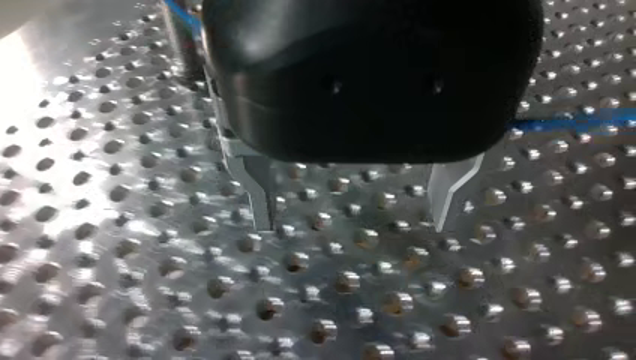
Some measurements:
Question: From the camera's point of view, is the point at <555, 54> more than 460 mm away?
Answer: no

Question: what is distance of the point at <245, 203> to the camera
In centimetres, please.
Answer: Approximately 18.7 cm.

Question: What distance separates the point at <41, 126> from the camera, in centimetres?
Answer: The depth is 21.4 cm.

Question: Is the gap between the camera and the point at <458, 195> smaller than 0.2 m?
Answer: yes

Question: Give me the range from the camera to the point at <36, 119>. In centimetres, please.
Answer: The point at <36, 119> sits about 21.7 cm away.

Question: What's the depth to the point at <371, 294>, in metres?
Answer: Somewhere near 0.163 m.

